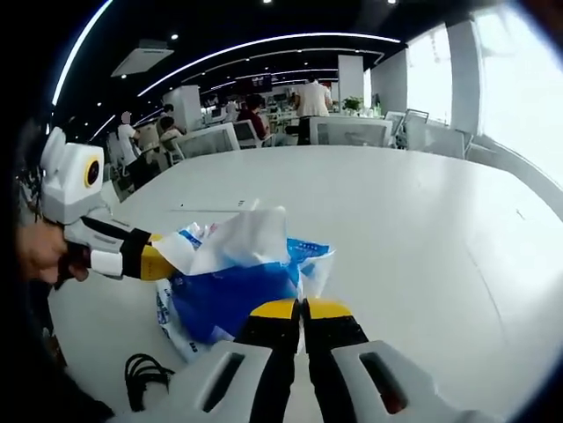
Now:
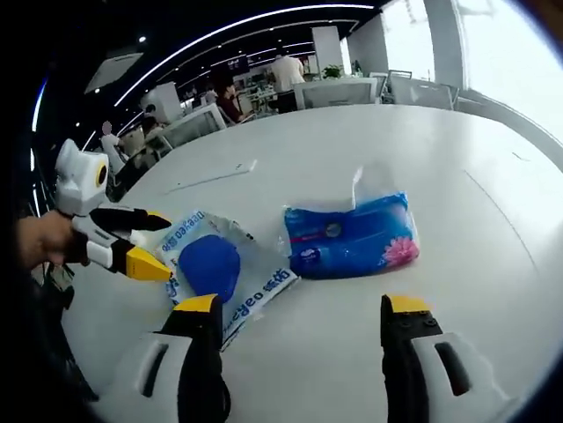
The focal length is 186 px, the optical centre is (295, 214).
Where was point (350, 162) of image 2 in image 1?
[349, 218]
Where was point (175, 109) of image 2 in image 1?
[195, 114]
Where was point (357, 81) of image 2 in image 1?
[373, 122]
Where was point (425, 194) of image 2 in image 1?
[414, 262]
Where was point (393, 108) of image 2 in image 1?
[404, 155]
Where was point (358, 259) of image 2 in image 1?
hidden
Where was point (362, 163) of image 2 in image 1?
[361, 221]
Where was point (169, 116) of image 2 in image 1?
[187, 120]
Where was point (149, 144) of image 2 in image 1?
[163, 144]
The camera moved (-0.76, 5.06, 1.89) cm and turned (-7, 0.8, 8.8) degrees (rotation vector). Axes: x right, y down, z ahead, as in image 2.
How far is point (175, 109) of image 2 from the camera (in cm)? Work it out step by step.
Match in image 1: (195, 114)
Lens distortion: too large to triangulate
Estimated depth ≈ 334.4 cm
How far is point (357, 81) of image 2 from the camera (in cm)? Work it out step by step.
Match in image 1: (373, 122)
Lens distortion: too large to triangulate
Estimated depth ≈ 72.9 cm
